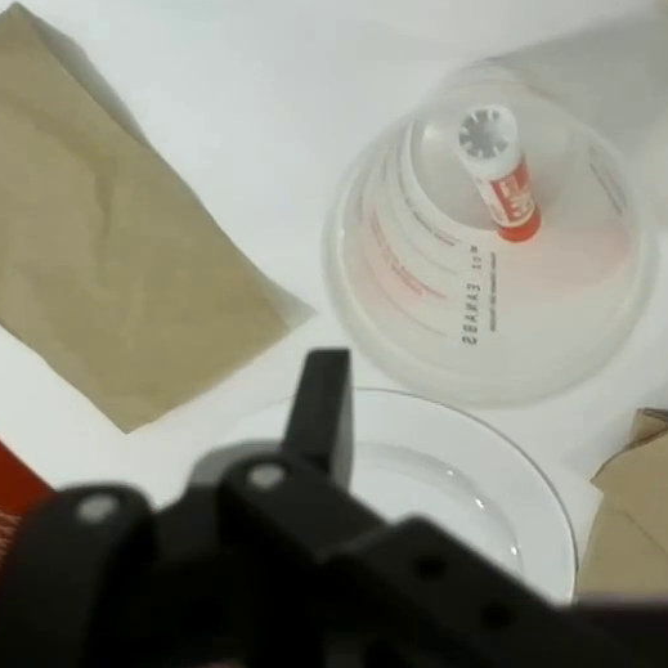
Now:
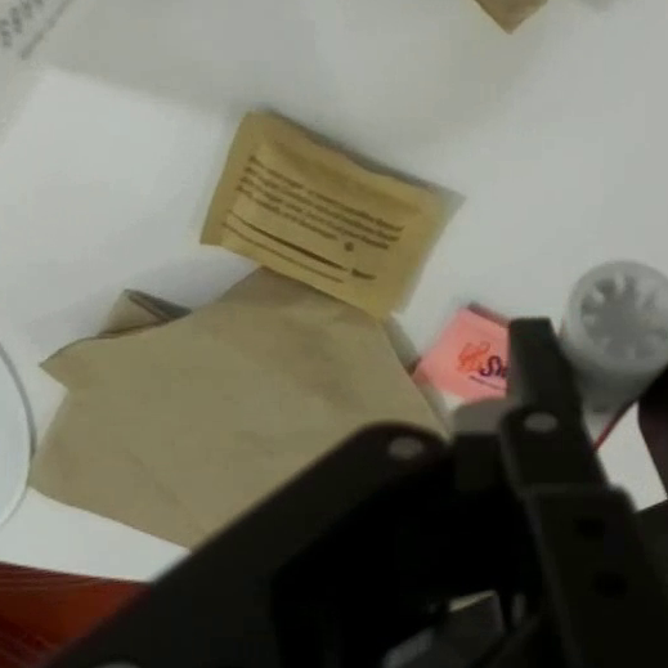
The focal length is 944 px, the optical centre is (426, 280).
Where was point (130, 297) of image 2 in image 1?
[644, 413]
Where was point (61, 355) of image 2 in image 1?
[603, 470]
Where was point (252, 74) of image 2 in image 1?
out of view
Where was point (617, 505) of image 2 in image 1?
on the gripper
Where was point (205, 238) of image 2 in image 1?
out of view
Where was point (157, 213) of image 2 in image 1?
[655, 343]
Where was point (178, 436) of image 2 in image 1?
out of view
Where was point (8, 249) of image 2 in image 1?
[550, 398]
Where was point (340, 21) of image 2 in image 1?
out of view
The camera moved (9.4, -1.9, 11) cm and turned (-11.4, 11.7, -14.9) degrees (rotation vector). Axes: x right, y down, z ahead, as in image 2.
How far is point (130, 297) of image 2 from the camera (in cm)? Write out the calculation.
In image 1: (644, 413)
Lens distortion: small
Without the rotation = (644, 413) rotated by (11.4, -11.7, 14.9) degrees = (432, 250)
Disparity in x = 432 − 130 = 302 px
Pixels from centre = 432 − 426 = 6 px
Depth = (focal length × move right − pixels from centre × move ahead) ÷ disparity = (944 × 9.4 − 6 × 11) ÷ 302 = (8873.6 − 66) ÷ 302 = 8807.6 ÷ 302 = 29.2 cm
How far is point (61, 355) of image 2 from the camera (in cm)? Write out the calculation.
In image 1: (603, 470)
Lens distortion: small
Without the rotation = (603, 470) rotated by (11.4, -11.7, 14.9) degrees = (379, 293)
Disparity in x = 379 − 61 = 318 px
Pixels from centre = 379 − 426 = -47 px
Depth = (focal length × move right − pixels from centre × move ahead) ÷ disparity = (944 × 9.4 − (-47) × 11) ÷ 318 = (8873.6 − (-517)) ÷ 318 = 9390.6 ÷ 318 = 29.5 cm
